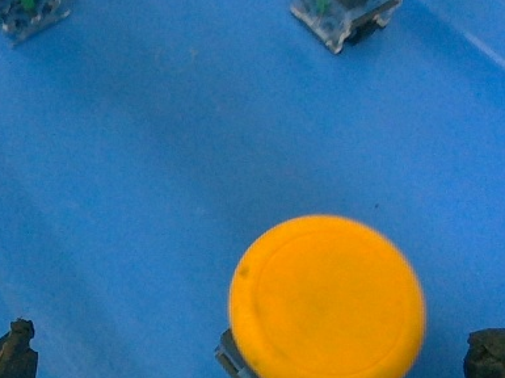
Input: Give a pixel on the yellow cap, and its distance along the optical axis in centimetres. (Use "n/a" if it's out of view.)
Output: (325, 311), 9.9 cm
